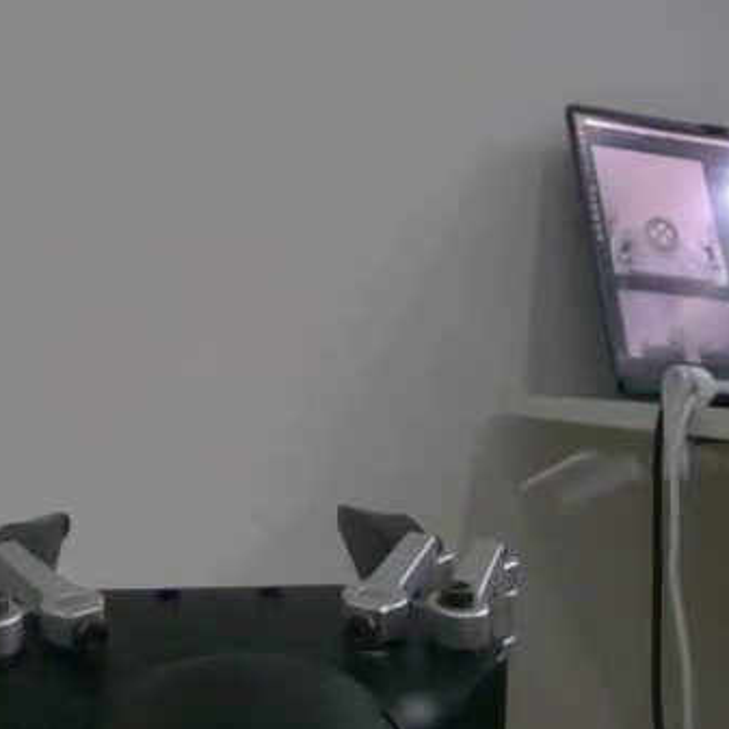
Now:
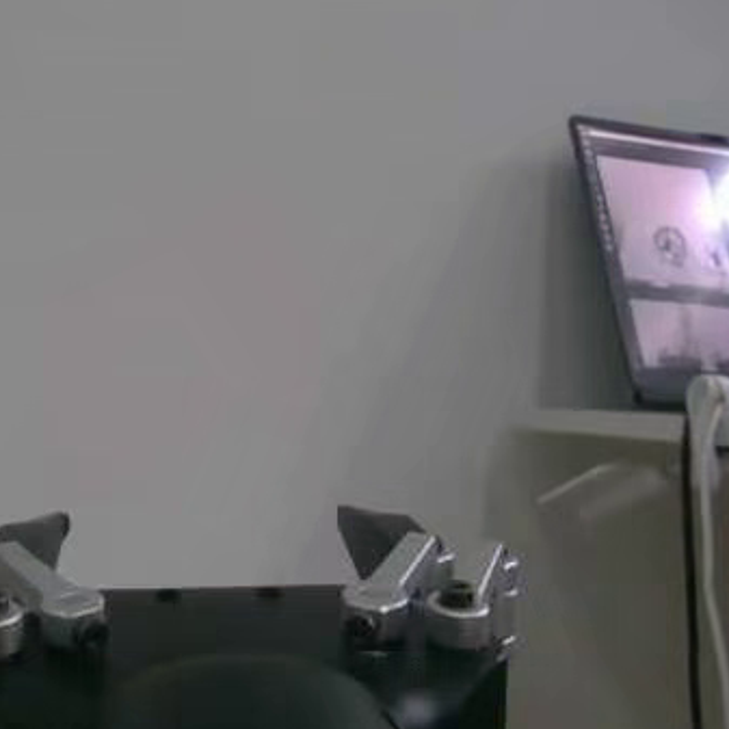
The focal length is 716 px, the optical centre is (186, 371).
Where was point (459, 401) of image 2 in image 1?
[447, 386]
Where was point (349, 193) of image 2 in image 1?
[343, 178]
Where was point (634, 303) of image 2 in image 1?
[623, 294]
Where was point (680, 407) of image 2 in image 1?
[657, 398]
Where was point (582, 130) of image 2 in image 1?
[579, 120]
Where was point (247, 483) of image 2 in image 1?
[234, 462]
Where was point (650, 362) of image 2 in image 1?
[634, 352]
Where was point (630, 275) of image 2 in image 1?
[620, 266]
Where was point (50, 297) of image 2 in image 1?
[44, 275]
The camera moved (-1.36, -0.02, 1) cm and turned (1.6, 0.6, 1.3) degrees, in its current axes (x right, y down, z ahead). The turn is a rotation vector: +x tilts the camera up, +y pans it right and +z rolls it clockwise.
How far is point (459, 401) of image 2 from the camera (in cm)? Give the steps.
In image 1: (447, 386)
Lens distortion: small
With the camera's turn undone = (447, 386) rotated by (-1.6, -0.6, -1.3) degrees = (439, 400)
Shift in x = 439 - 459 = -20 px
Pixels from centre = 439 - 186 = 253 px
Depth = (focal length × move right - pixels from centre × move ahead) / shift = (716 × (-1.36) - 253 × 1) / (-20) = (-973.76 - 253) / (-20) = -1226.76 / (-20) = 61.3 cm
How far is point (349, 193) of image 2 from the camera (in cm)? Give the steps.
In image 1: (343, 178)
Lens distortion: small
With the camera's turn undone = (343, 178) rotated by (-1.6, -0.6, -1.3) degrees = (330, 196)
Shift in x = 330 - 349 = -19 px
Pixels from centre = 330 - 186 = 144 px
Depth = (focal length × move right - pixels from centre × move ahead) / shift = (716 × (-1.36) - 144 × 1) / (-19) = (-973.76 - 144) / (-19) = -1117.76 / (-19) = 58.8 cm
